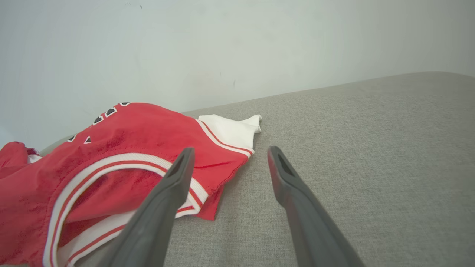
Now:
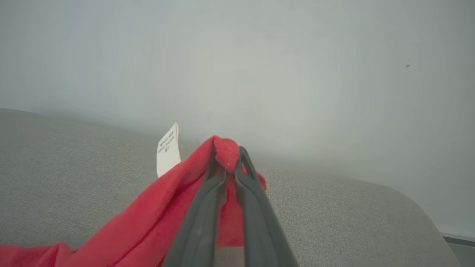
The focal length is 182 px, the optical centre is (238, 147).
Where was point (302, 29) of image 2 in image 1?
out of view
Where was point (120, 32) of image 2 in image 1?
[142, 41]
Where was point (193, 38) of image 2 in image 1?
[197, 23]
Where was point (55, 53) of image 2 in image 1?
[97, 78]
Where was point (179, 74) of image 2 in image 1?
[193, 58]
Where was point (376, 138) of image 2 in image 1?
[379, 50]
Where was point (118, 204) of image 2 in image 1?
hidden
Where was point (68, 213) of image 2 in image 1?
hidden
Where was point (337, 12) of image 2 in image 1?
out of view
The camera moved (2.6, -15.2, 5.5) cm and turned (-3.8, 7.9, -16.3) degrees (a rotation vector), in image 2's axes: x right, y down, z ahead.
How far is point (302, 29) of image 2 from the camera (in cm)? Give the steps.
In image 1: out of view, so can't triangulate
Depth ≈ 33.0 cm
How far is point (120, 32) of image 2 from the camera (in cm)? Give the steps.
In image 1: (142, 41)
Lens distortion: small
Corrected for the turn = (142, 41) rotated by (3.8, -7.9, 16.3) degrees = (143, -15)
Shift in y = -15 − 32 = -47 px
Pixels from centre = -15 − 147 = -162 px
Depth = (focal length × move down − pixels from centre × move ahead) / shift = (182 × (-15.2) − (-162) × 5.5) / (-47) = (-2766.4 − (-891)) / (-47) = -1875.4 / (-47) = 39.9 cm
